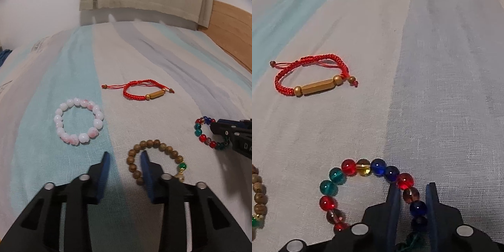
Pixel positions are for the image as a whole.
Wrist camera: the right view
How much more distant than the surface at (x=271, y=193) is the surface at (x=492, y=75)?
Roughly 2.7cm farther from the camera.
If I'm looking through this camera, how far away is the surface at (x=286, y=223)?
Maybe 11.6cm.
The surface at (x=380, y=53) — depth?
18.7cm.
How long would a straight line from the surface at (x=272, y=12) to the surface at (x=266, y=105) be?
27.0cm or so.
